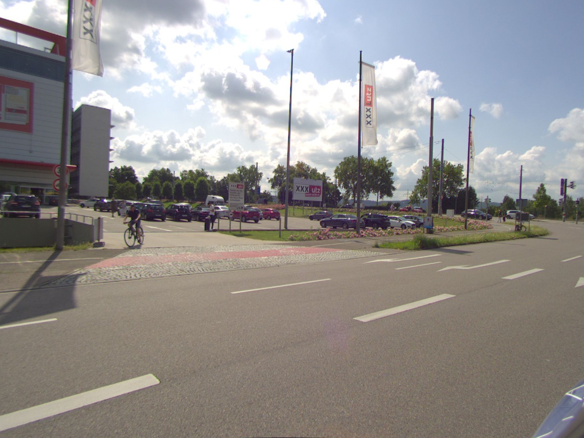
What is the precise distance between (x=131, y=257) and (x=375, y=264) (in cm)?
788

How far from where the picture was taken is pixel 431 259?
532 inches

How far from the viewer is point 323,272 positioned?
10147mm

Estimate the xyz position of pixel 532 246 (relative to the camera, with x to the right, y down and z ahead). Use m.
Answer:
(12.41, 1.37, 18.89)

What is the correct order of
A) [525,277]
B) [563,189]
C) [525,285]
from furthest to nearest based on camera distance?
[563,189] → [525,277] → [525,285]

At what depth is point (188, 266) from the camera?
10445 millimetres

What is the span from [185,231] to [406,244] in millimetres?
12541

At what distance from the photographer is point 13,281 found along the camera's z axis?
770 cm

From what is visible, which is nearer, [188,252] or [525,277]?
[525,277]

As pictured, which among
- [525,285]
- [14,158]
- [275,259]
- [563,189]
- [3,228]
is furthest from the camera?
[14,158]

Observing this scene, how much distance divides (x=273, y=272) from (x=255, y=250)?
454 cm

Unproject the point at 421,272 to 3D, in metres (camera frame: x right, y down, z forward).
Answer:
(3.62, 1.45, 10.23)

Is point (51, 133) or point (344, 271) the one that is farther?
point (51, 133)

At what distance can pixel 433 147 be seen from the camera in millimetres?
27191

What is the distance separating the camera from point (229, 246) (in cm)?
1566

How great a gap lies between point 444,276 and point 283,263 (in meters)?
4.92

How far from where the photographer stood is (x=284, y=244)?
17261 millimetres

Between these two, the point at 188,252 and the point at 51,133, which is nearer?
the point at 188,252

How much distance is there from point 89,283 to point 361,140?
59.6ft

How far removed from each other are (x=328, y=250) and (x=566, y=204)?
55.1 metres

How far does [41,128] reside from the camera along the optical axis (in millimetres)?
59952

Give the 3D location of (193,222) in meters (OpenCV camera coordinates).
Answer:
(-9.01, 0.27, 33.11)

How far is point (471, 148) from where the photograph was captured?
108ft
